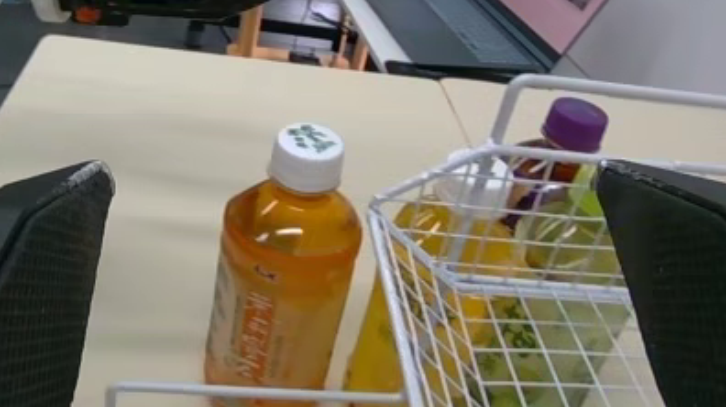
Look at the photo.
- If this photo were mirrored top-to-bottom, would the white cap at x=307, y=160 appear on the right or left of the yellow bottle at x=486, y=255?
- Left
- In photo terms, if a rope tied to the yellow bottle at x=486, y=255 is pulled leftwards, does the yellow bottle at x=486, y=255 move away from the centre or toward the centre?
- Toward the centre
